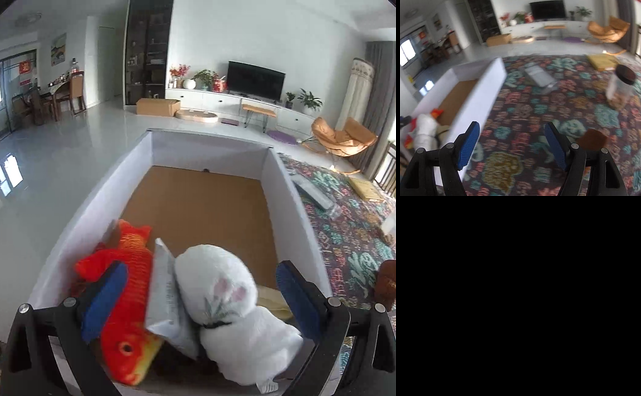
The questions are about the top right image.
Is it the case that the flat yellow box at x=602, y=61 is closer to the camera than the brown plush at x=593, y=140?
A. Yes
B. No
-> B.
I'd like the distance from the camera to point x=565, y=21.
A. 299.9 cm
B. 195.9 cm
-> B.
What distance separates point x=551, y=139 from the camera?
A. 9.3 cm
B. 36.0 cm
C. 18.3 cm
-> A.
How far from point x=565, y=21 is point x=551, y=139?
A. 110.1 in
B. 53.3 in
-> A.
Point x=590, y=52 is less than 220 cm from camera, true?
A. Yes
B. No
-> A.
